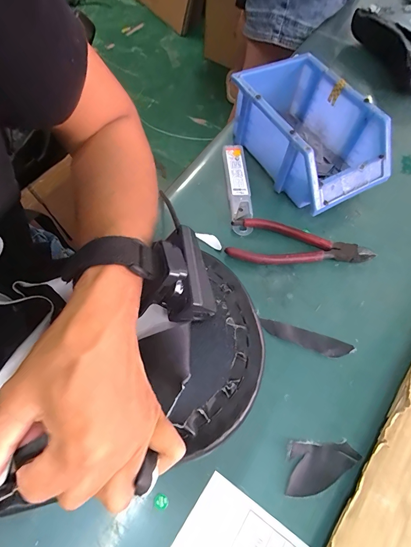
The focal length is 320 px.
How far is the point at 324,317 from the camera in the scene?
0.317 m

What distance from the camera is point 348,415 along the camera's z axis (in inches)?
10.62

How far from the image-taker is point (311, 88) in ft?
1.363

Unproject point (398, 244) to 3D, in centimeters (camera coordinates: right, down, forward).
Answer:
(22.1, -3.3, 36.6)

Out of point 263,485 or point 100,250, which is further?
point 263,485

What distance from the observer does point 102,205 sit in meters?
0.242

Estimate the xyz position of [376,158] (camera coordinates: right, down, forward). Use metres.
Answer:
(0.195, -0.131, 0.364)

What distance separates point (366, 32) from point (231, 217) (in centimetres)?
46.4

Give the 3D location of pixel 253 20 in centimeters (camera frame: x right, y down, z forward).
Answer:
(9.4, -50.2, 63.3)

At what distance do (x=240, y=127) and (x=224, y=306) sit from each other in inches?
10.15

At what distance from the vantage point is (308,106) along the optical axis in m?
0.431

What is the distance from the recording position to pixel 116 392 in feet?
0.572

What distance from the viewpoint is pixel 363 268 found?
13.62 inches

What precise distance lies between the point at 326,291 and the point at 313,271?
25 millimetres

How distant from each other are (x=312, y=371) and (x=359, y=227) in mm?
186

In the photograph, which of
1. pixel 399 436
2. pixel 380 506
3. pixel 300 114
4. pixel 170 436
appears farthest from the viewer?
pixel 300 114

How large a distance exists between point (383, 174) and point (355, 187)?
0.137 feet

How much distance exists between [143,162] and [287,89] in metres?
0.277

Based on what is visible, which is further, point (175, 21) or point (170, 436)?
point (175, 21)

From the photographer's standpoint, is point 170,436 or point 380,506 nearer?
point 170,436

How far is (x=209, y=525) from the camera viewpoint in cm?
23.2

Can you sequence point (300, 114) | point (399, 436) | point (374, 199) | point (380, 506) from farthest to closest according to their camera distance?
1. point (300, 114)
2. point (374, 199)
3. point (399, 436)
4. point (380, 506)

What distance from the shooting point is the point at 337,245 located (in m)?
0.343
